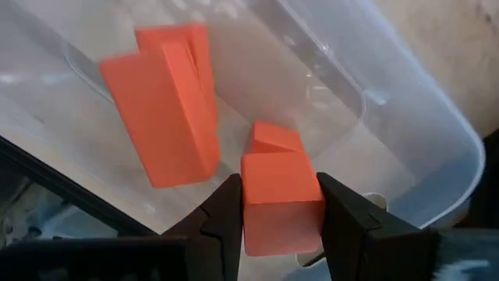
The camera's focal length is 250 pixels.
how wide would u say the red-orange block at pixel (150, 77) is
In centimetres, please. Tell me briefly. Something like 3.5 cm.
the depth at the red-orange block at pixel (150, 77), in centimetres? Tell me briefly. 9.8 cm.
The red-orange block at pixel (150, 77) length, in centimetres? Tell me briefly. 5.9 cm, roughly.
